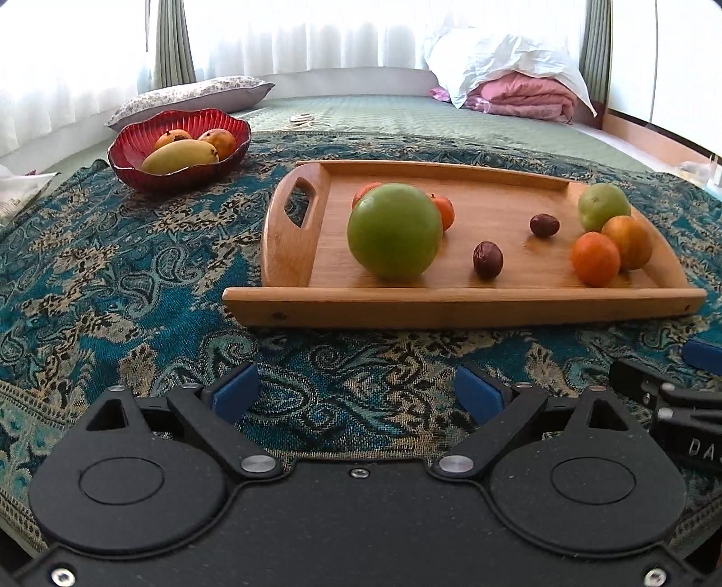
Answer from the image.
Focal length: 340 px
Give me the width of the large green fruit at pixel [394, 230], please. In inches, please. about 2.2 in
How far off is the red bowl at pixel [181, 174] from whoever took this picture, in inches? about 13.9 in
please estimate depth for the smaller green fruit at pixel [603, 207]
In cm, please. about 24.1 cm
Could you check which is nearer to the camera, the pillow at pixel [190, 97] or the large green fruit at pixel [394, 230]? the large green fruit
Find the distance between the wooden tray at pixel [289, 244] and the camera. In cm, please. about 21.9 cm
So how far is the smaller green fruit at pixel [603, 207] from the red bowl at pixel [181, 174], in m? about 0.456 m
